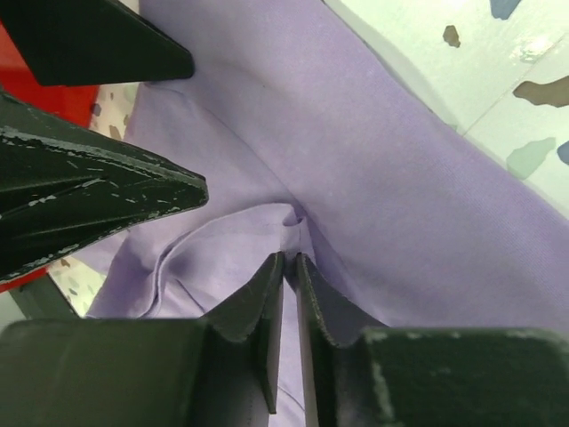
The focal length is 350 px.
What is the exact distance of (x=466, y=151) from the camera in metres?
0.13

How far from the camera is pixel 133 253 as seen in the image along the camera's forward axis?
23.8 centimetres

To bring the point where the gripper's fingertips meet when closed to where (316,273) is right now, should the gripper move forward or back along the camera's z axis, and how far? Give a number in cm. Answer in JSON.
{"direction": "back", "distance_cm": 3.4}

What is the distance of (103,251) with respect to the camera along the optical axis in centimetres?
26.6

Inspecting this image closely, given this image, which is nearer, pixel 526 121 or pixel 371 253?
pixel 526 121

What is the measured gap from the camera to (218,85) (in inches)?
6.88

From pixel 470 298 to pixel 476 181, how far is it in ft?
0.16

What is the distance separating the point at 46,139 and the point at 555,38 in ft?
0.49

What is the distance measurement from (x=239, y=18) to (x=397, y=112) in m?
0.08

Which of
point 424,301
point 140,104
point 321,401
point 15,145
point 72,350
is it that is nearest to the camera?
point 72,350

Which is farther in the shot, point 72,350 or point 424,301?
point 424,301

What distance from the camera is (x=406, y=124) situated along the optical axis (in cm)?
13.2

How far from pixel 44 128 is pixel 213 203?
0.353ft

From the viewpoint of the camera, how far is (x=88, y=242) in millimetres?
121

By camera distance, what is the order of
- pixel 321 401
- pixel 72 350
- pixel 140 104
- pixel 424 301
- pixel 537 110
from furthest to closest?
pixel 140 104
pixel 424 301
pixel 537 110
pixel 321 401
pixel 72 350

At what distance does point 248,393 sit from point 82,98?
24.6 cm

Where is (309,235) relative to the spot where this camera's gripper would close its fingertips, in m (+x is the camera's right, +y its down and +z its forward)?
(0.010, -0.010, 0.020)

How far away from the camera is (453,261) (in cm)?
13.8

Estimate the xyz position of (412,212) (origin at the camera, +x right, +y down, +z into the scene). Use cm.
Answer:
(4.9, -0.3, 14.1)

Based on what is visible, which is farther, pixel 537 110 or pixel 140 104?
pixel 140 104

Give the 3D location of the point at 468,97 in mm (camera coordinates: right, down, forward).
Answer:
(63, -43, 123)

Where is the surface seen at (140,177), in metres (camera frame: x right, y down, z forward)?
(-0.048, -0.013, 0.112)

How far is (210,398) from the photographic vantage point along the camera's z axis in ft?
0.12

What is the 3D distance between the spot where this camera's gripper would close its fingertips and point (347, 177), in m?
0.04

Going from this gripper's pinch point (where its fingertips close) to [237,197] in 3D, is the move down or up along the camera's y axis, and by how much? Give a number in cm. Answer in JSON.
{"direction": "up", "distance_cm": 2.9}

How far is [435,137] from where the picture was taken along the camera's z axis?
12.9cm

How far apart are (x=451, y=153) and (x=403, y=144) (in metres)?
0.02
